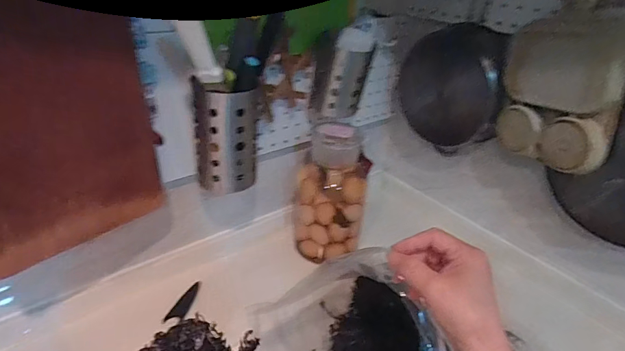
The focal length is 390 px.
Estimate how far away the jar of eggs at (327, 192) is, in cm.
79.4
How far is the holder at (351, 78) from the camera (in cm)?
71.7
